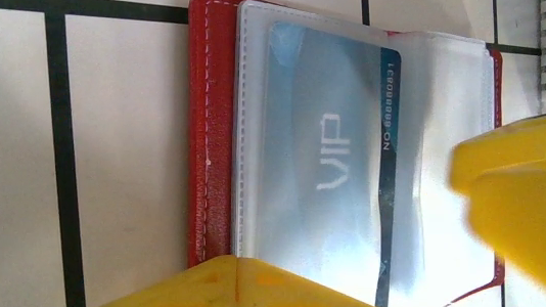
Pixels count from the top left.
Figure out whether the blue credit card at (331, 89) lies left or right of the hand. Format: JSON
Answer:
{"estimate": "right"}
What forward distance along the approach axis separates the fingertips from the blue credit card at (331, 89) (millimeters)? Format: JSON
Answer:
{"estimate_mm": 36}
